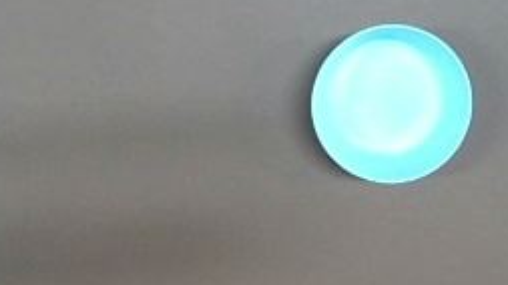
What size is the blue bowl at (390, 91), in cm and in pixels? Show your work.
Actual size ≈ 12.2 cm
Opposite edges: (312, 104), (472, 104)
Apparent size = 472 − 312 = 160 px
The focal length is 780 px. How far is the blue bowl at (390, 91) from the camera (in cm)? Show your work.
Depth = focal length × actual size / apparent size = 780 × 12.2 / 160 = 59.5 cm
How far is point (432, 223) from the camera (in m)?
0.633
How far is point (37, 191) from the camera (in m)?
0.636
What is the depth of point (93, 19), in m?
0.615
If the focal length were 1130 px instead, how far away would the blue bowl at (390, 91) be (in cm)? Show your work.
Depth = focal length × actual size / apparent size = 1130 × 12.2 / 160 = 86.2 cm
